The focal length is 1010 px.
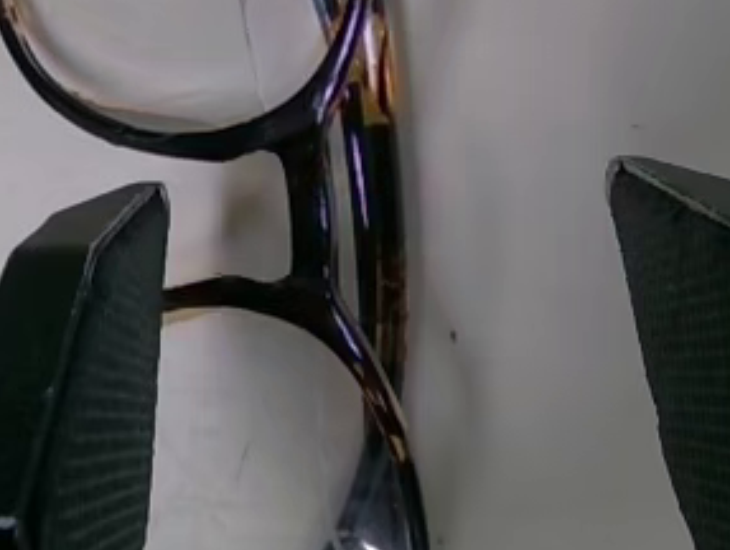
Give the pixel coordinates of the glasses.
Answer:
(225, 52)

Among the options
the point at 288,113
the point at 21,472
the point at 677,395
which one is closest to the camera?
the point at 21,472

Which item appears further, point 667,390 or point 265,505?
point 265,505

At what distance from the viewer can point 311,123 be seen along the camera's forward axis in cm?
12.3

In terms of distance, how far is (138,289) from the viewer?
90 millimetres

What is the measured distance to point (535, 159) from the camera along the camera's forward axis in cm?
13.0

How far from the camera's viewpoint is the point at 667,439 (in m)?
0.10

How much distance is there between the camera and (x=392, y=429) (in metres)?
0.12

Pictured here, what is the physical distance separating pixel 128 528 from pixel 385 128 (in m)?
0.06

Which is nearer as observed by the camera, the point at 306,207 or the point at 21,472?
the point at 21,472

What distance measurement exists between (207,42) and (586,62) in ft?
0.16

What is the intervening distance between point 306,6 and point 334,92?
1.2cm

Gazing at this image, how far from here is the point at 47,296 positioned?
0.236ft

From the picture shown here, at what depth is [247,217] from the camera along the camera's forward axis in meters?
0.12

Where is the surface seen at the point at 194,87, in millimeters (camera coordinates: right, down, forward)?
(-21, -23, 123)

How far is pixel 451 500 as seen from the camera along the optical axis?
0.430ft

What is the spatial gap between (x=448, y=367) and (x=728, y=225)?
0.06 m

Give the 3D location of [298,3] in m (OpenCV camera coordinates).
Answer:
(-0.008, -0.034, 0.123)
